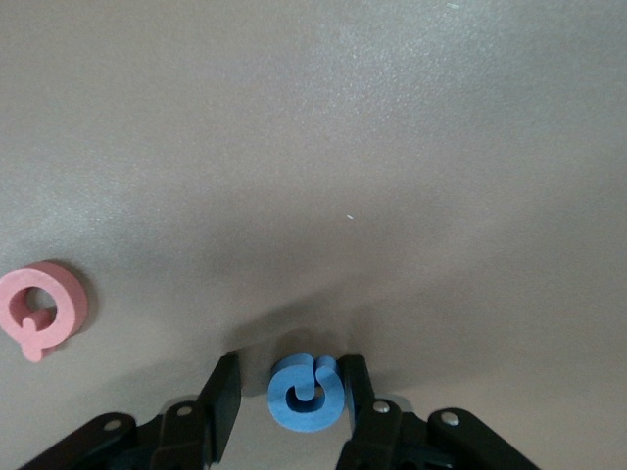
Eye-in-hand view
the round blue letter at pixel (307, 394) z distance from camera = 14.6 cm
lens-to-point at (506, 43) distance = 12.7 cm
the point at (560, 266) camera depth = 14.3 cm
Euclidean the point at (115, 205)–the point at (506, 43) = 15.1 cm
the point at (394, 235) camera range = 14.2 cm
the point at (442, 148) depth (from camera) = 13.5 cm
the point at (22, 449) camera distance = 16.6 cm
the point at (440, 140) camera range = 13.4 cm
